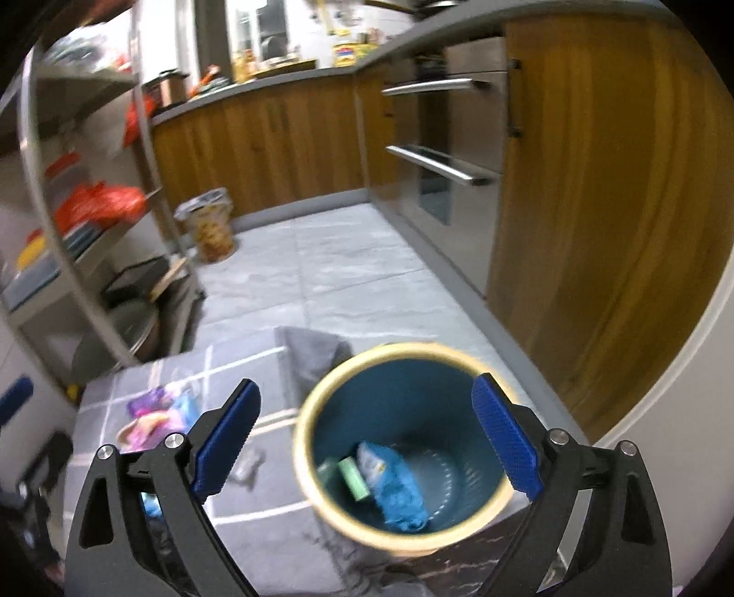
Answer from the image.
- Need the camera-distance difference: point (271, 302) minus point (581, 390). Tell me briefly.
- 54.9 cm more distance.
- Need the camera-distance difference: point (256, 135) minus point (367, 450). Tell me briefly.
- 72.9 cm more distance.
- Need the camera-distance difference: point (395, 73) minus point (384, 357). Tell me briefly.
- 33.5 cm more distance.
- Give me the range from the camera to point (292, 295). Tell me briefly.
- I'd estimate 93.3 cm.
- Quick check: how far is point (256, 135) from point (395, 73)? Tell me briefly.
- Approximately 77.5 cm.
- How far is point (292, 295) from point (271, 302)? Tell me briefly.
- The distance is about 7.6 cm.
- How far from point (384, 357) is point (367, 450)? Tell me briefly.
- Roughly 16.8 cm.
